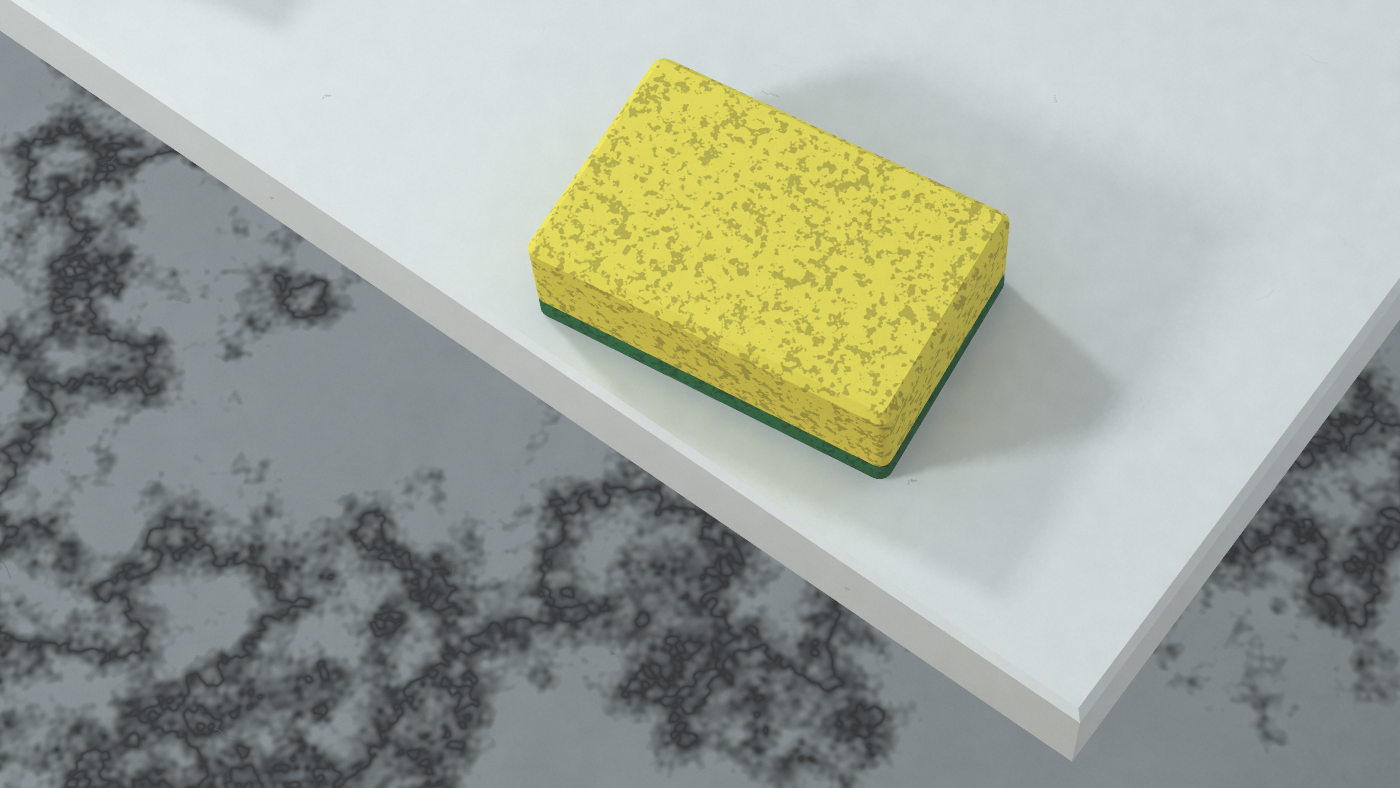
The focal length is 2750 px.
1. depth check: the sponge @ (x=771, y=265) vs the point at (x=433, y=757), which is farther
point at (x=433, y=757)
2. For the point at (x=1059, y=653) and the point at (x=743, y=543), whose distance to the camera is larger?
point at (x=743, y=543)
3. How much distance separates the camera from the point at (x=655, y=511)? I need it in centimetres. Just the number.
149.3
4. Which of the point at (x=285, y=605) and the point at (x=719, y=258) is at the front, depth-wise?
point at (x=719, y=258)
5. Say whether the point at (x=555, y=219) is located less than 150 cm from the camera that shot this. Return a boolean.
True
